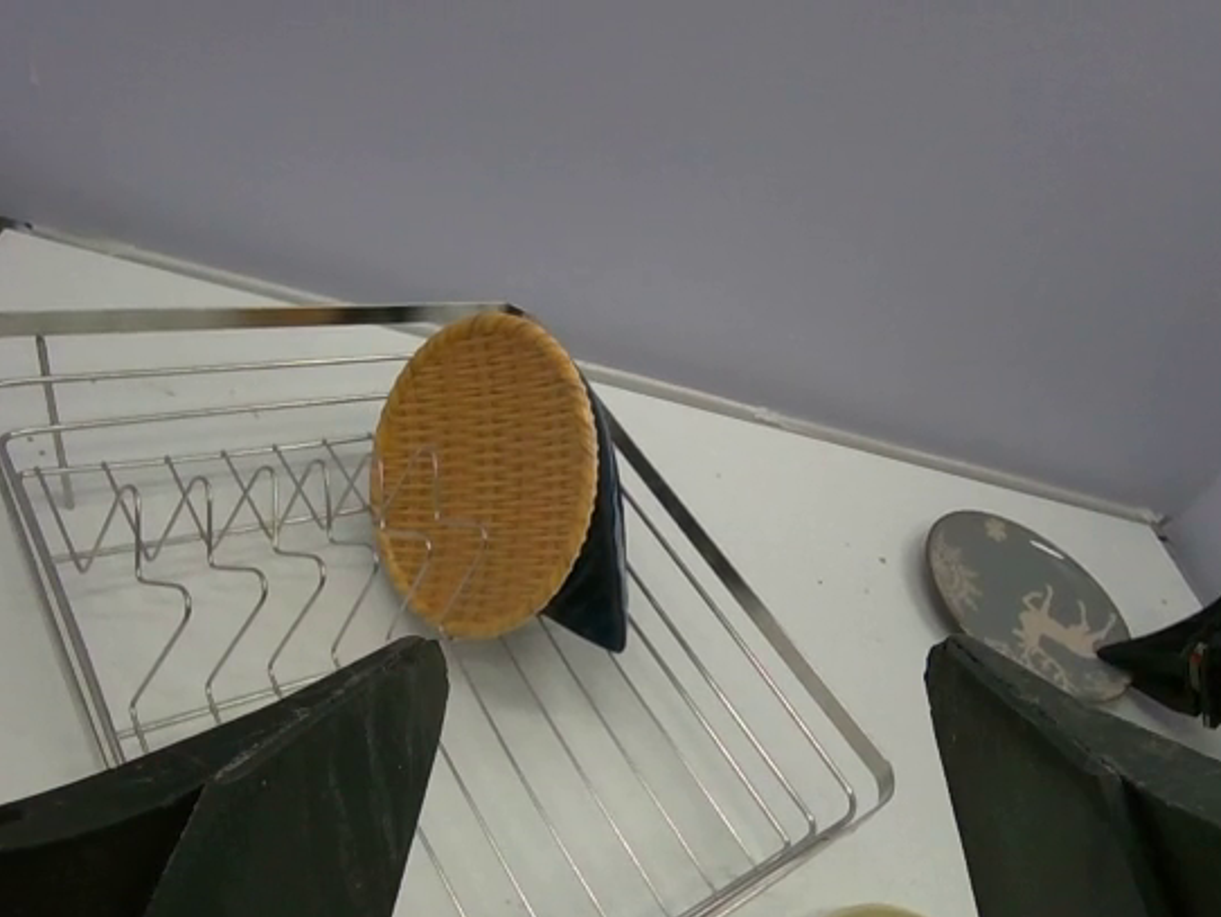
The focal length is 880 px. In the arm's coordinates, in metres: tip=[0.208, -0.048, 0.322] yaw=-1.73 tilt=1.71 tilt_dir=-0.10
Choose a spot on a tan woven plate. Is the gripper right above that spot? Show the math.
Tan woven plate: at (485, 444)
Going straight down, the gripper lands: below the image
Offset right in the image ≈ -0.046 m
Offset up in the image ≈ 0.292 m
Image right, in the arm's axes = (cos(yaw), sin(yaw)) = (cos(-1.73), sin(-1.73)) = (-0.159, -0.987)
Image up, in the arm's axes = (-sin(yaw), cos(yaw)) = (0.987, -0.159)
Move = offset right × image right + offset up × image up = -0.046 × (-0.159, -0.987) + 0.292 × (0.987, -0.159) = (0.296, -0.001) m
New position = tip + move = (0.208, -0.048) + (0.296, -0.001) = (0.504, -0.049) m
Length of the move = √(0.296² + (-0.001)²) = 0.296 m
Lined up (within 0.02 m)? 0.296 ≥ 0.02, so no
